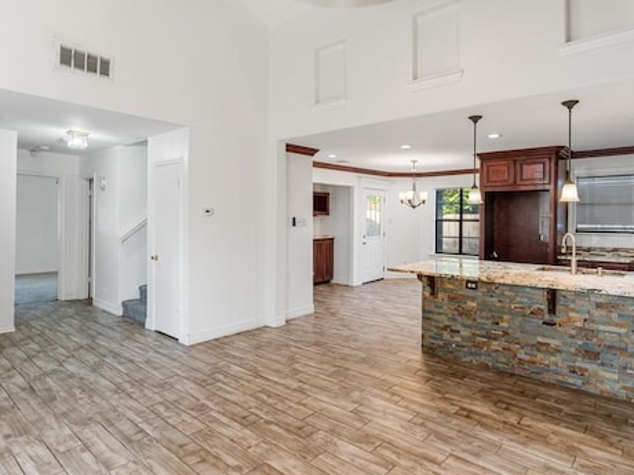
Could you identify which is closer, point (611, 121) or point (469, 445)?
point (469, 445)

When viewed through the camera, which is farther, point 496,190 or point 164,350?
point 496,190

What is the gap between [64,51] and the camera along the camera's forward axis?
381 cm

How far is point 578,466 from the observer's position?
2299 mm

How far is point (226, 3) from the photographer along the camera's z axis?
4.94 meters

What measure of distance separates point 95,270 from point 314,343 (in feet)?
13.4

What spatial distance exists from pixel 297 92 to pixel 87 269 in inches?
195

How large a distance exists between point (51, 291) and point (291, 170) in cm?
554

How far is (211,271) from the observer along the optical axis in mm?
5014

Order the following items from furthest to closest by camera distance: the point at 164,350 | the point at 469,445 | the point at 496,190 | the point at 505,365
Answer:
the point at 496,190 > the point at 164,350 > the point at 505,365 > the point at 469,445

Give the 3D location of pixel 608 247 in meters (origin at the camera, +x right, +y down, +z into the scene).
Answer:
(4.34, 0.14, 5.67)

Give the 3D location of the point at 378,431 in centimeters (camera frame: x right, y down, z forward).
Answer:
(43, 134, 278)

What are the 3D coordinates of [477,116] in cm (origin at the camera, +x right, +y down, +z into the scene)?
(159, -120, 383)

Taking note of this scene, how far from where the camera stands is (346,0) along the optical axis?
186cm

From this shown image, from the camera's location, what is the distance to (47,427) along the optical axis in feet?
9.90

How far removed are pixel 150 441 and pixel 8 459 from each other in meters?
0.79

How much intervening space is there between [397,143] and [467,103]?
2113 mm

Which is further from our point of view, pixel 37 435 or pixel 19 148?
pixel 19 148

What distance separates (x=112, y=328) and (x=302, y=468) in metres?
4.03

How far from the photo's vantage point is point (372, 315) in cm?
606

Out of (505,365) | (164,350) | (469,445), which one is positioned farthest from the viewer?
(164,350)

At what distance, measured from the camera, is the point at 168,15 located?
448cm

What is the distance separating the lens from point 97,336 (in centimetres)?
517
